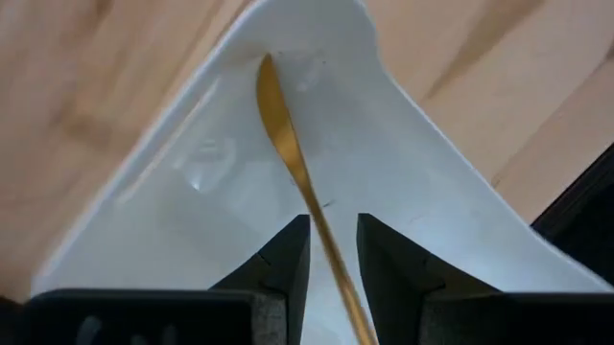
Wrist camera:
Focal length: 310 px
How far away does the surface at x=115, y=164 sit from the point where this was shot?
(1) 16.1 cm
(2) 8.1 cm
1

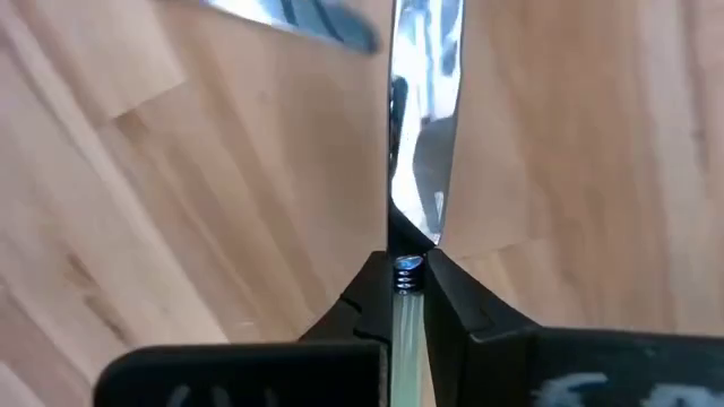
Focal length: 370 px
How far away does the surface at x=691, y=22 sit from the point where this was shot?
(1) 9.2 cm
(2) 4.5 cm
1

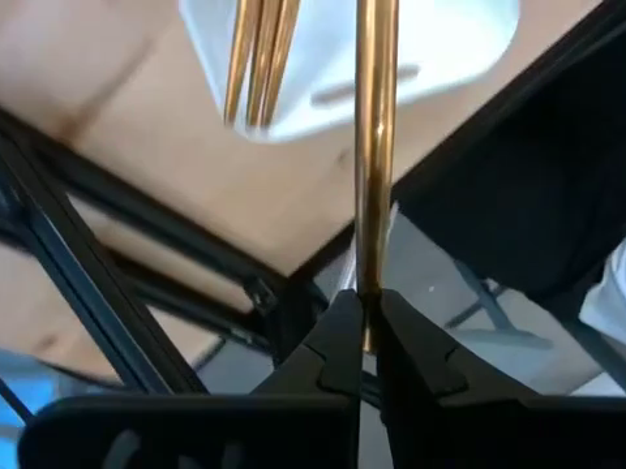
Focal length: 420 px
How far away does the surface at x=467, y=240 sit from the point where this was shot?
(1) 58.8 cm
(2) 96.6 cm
1

